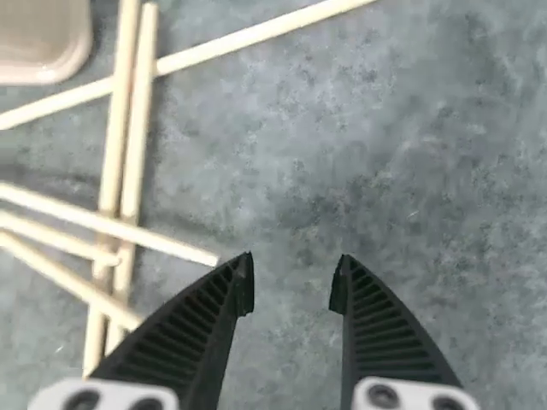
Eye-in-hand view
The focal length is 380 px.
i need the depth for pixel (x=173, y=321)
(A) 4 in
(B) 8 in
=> (A) 4 in
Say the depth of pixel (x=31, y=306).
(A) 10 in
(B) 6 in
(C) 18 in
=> (B) 6 in
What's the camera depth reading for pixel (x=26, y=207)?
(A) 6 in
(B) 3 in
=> (A) 6 in
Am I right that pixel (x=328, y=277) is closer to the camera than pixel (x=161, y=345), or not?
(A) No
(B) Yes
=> (A) No
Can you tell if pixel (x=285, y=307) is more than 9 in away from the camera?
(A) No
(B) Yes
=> (A) No
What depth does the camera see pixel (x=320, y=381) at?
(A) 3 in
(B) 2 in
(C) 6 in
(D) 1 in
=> (C) 6 in
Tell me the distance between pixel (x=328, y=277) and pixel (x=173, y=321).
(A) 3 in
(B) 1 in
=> (A) 3 in
